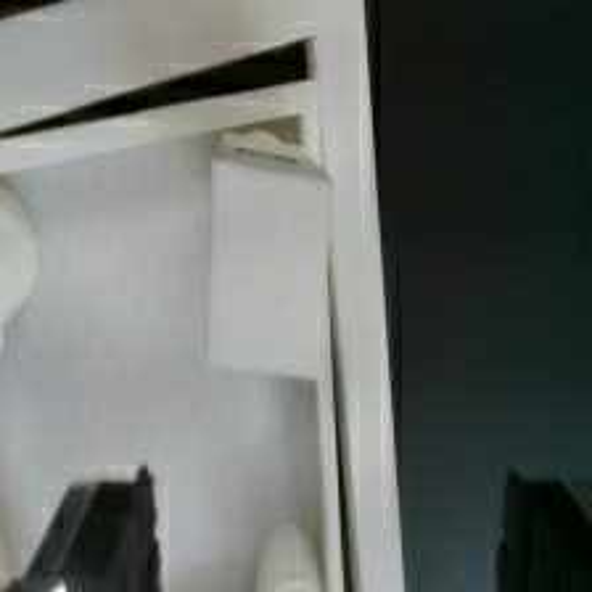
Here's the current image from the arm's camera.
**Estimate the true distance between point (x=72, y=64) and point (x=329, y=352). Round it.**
About 12 cm.

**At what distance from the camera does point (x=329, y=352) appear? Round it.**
About 18 cm.

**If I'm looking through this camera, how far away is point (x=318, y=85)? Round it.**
About 16 cm.

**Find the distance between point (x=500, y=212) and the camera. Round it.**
About 21 cm.

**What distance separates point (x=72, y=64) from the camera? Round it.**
About 15 cm.

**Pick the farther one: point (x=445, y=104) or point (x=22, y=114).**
Point (x=445, y=104).

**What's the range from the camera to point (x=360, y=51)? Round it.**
About 16 cm.

